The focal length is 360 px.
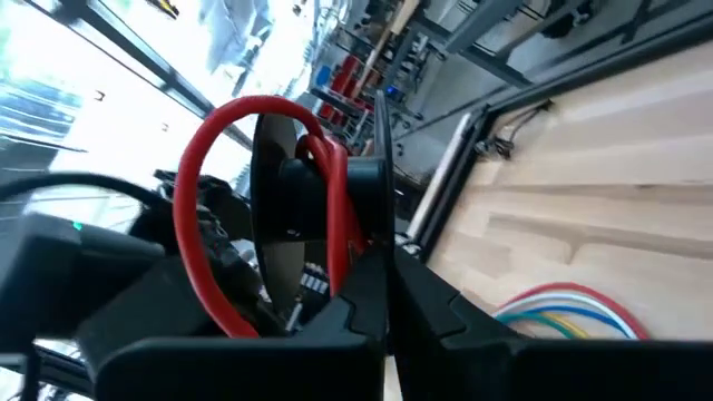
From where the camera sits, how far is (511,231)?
1.507 ft

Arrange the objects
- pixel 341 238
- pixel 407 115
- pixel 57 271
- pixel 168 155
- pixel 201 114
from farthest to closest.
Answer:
pixel 407 115
pixel 168 155
pixel 201 114
pixel 57 271
pixel 341 238

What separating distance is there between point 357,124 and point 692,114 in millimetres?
4734

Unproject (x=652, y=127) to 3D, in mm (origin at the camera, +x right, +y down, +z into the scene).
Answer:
(276, -64, 330)

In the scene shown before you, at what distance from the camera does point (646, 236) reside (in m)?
0.29

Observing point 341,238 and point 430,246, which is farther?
point 430,246

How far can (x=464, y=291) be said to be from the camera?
50.0 centimetres

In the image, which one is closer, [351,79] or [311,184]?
[311,184]

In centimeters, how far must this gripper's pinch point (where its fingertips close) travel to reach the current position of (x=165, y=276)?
9.1

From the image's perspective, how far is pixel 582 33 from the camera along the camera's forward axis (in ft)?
6.63

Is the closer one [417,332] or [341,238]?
[417,332]

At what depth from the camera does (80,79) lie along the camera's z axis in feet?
7.82

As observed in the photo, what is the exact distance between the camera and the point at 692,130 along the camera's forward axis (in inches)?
11.47

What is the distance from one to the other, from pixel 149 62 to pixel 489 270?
8.909 ft

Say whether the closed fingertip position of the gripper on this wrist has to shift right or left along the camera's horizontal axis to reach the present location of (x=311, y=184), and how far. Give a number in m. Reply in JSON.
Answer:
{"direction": "left", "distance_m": 0.025}

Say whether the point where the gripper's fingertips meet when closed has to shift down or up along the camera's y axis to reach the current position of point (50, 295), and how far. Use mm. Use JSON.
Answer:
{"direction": "down", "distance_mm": 25}

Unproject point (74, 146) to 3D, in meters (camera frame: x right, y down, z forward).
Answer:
(-2.035, -0.363, 2.579)

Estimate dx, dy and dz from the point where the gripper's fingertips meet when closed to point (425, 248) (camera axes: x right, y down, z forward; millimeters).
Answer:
(119, 78, 554)

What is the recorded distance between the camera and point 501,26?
1.90 m

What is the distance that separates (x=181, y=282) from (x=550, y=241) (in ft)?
1.22

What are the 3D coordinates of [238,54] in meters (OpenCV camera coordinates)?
(-1.536, -1.889, 4.744)

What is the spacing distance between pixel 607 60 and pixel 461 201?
0.995ft

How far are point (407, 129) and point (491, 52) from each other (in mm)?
2923

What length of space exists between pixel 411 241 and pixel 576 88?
38.2 centimetres

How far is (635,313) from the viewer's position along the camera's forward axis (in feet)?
0.87

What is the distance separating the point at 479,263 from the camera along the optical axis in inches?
19.55

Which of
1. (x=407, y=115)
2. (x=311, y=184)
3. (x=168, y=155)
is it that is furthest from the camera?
(x=407, y=115)
